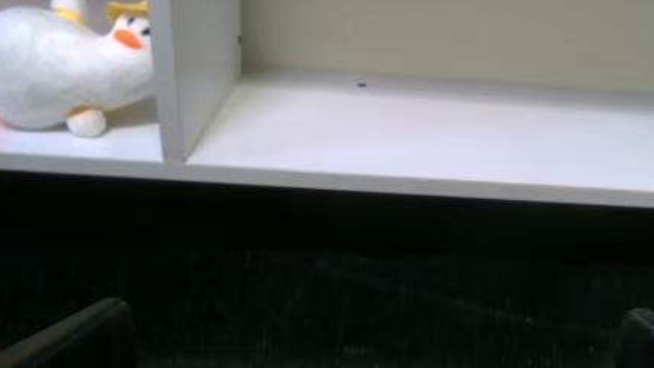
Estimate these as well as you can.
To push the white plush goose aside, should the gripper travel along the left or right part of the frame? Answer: left
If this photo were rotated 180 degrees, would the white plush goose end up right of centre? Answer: yes
